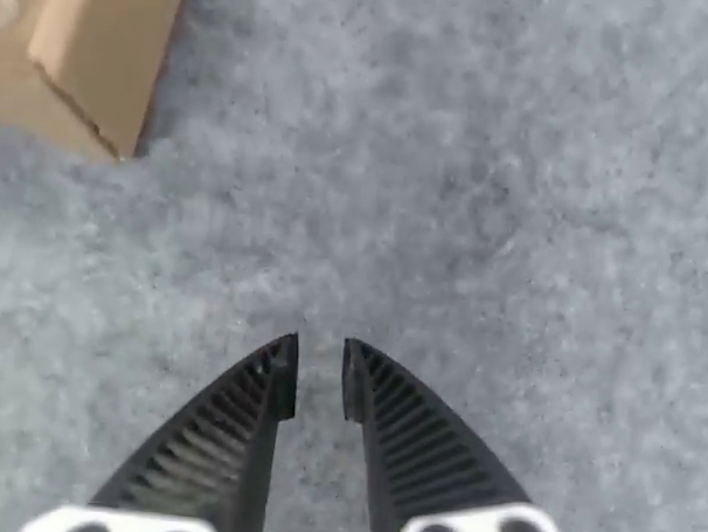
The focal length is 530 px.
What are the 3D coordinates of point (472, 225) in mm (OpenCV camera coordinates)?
(34, -12, 149)

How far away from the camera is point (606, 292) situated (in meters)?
0.154

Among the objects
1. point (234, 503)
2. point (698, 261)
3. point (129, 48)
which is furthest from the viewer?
point (698, 261)

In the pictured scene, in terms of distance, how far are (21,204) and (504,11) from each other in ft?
0.464

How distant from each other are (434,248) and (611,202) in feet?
0.186

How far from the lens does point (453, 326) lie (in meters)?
0.146

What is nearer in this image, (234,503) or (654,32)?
(234,503)

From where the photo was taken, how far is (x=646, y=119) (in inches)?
6.32

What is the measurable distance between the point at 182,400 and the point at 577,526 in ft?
0.374

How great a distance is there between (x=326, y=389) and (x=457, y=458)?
0.178ft

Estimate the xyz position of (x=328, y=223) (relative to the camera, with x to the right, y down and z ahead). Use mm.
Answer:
(-7, -11, 143)

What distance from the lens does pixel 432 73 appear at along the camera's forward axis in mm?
151

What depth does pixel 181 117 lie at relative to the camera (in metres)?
0.139

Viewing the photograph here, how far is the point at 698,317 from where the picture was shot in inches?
6.24

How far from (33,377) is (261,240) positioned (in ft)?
0.210

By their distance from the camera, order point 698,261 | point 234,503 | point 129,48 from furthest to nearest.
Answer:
point 698,261 > point 129,48 > point 234,503

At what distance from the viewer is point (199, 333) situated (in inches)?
5.34

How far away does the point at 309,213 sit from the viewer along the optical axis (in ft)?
0.466

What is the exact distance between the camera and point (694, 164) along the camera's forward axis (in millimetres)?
162

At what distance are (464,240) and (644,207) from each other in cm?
5.8

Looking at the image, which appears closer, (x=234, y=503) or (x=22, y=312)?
(x=234, y=503)

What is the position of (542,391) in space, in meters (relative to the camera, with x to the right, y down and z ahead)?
(0.053, 0.035, 0.149)
